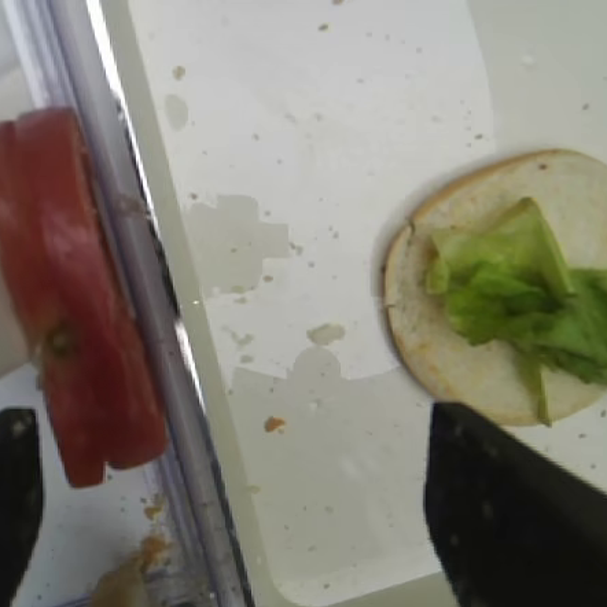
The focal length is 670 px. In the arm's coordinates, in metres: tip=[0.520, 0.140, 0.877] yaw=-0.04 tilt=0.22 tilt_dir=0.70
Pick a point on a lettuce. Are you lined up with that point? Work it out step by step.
Lettuce: pixel (591, 323)
Spot straight below the gripper: (182, 320)
Gap right in the picture ≈ 0.107 m
Gap up in the picture ≈ 0.005 m
Picture right, in the arm's axes = (cos(yaw), sin(yaw)) = (cos(-0.04), sin(-0.04)) = (0.999, -0.040)
Picture up, in the arm's axes = (-sin(yaw), cos(yaw)) = (0.040, 0.999)
Move = gap right × picture right + gap up × picture up = 0.107 × (0.999, -0.040) + 0.005 × (0.040, 0.999) = (0.107, 0.001) m
Target = tip + move = (0.520, 0.140) + (0.107, 0.001) = (0.627, 0.141) m
Distance to move = √(0.107² + 0.001²) = 0.107 m
Lined up (within 0.02 m)? 0.107 ≥ 0.02, so no
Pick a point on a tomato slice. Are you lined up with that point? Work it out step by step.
Tomato slice: pixel (127, 422)
Spot straight below the gripper: (182, 320)
Gap right in the picture ≈ -0.019 m
Gap up in the picture ≈ -0.010 m
Picture right, in the arm's axes = (cos(yaw), sin(yaw)) = (cos(-0.04), sin(-0.04)) = (0.999, -0.040)
Picture up, in the arm's axes = (-sin(yaw), cos(yaw)) = (0.040, 0.999)
Move = gap right × picture right + gap up × picture up = -0.019 × (0.999, -0.040) + (-0.010) × (0.040, 0.999) = (-0.019, -0.009) m
Target = tip + move = (0.520, 0.140) + (-0.019, -0.009) = (0.501, 0.131) m
Distance to move = √((-0.019)² + (-0.009)²) = 0.021 m
Lined up (within 0.02 m)? 0.021 ≥ 0.02, so no
